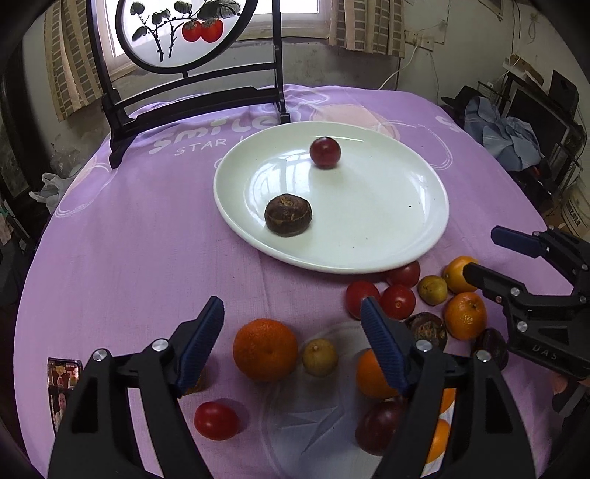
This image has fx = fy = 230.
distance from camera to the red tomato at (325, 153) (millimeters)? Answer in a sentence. The red tomato at (325, 153) is at a depth of 254 mm.
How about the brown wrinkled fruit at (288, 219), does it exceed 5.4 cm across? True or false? false
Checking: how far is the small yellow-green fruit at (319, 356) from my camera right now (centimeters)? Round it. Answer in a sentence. In camera coordinates, the small yellow-green fruit at (319, 356) has a depth of 13 cm.
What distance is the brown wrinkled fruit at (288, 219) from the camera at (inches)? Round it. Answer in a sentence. The estimated depth of the brown wrinkled fruit at (288, 219) from the camera is 8 in.
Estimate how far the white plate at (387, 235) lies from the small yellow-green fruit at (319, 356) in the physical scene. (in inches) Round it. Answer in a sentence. A straight line from the small yellow-green fruit at (319, 356) to the white plate at (387, 235) would be 5 in long.
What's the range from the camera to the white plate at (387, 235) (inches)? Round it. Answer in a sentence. The white plate at (387, 235) sits 8 in from the camera.
